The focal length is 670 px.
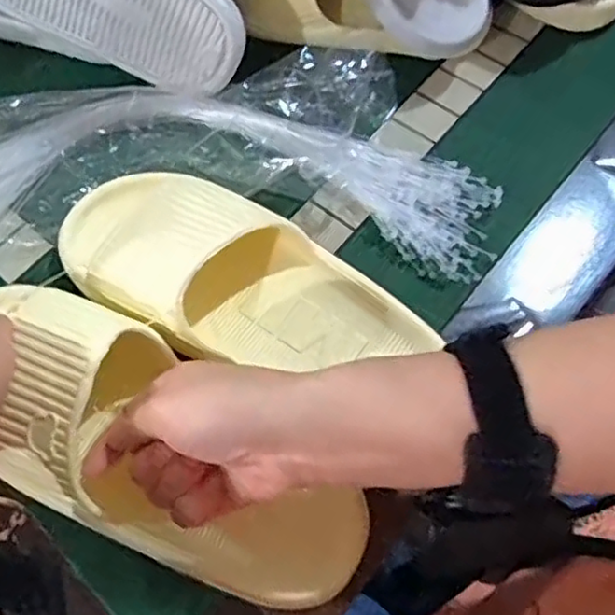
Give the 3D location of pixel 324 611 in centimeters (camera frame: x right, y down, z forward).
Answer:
(0.7, 15.5, 36.3)

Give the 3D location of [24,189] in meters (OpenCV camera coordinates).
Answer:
(-0.201, -0.083, 0.449)

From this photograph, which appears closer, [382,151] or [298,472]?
[298,472]

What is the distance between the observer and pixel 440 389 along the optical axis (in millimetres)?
287

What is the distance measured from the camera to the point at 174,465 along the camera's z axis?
31.4cm

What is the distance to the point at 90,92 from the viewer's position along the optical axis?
0.465 m

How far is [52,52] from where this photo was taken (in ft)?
1.642

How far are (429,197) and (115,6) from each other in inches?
10.17

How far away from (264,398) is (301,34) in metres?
0.334

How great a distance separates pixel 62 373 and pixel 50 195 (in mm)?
168

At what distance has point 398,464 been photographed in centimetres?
29.1

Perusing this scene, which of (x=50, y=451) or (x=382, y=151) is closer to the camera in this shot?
(x=50, y=451)

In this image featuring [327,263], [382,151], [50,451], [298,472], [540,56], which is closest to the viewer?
[298,472]

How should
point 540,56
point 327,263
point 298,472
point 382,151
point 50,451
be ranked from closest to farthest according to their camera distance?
1. point 298,472
2. point 50,451
3. point 327,263
4. point 382,151
5. point 540,56

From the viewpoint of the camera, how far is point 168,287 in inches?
14.22

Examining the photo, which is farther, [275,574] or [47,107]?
[47,107]

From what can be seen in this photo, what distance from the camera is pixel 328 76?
463 millimetres

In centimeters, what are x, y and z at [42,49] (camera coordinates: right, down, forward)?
(-21.4, -20.8, 50.3)

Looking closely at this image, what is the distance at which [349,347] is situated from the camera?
0.398m

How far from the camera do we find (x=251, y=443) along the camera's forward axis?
0.940ft

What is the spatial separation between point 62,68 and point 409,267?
308 millimetres

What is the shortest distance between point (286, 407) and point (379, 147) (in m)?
0.248

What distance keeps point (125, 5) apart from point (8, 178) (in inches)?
5.87
